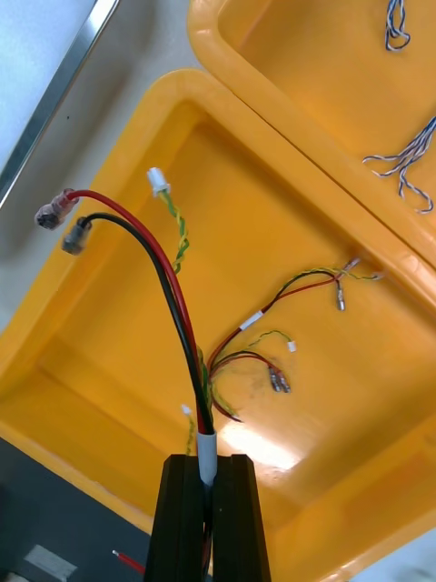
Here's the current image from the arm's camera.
What's the z-distance of the point at x=209, y=175 from the camera? In inches, please.
=> 10
What's the z-distance of the point at x=294, y=132 from the camera? In inches, please.
=> 7
What's the z-distance of the point at x=328, y=63 from the camera? In inches, please.
=> 9
What's the z-distance of the point at x=414, y=386 from the camera? In inches, please.
=> 12
What's the z-distance of the point at x=295, y=253 from the camera? In inches, please.
=> 11
What's the z-distance of the point at x=369, y=479 from the camera? In inches, please.
=> 12
If you measured straight from the point at x=253, y=115 to the point at x=294, y=132 with a ruler, what would you get? In inches, please.
=> 1
